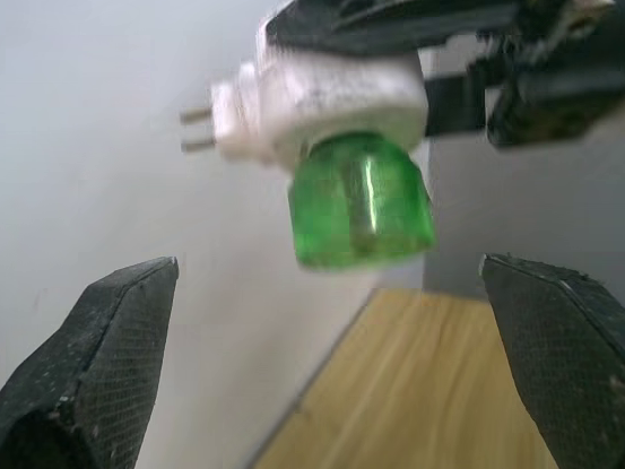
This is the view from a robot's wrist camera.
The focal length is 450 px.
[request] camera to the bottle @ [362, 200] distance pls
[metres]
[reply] About 0.105 metres.
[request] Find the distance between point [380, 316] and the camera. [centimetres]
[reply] That's 47.1 centimetres.
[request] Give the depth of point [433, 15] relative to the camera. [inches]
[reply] 3.9 inches from the camera.
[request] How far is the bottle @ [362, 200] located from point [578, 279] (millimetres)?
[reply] It comes to 46 millimetres.
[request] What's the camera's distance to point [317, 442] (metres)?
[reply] Estimated at 0.336 metres.
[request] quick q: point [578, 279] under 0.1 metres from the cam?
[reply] yes
